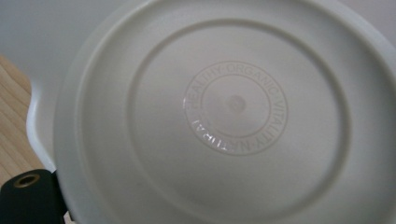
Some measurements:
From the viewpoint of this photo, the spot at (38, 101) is 83 mm away.
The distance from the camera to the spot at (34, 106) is 84 mm.
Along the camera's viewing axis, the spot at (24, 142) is 132 mm out.
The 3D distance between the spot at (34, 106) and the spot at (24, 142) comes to 70 mm.
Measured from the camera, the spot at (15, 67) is 155 mm away.
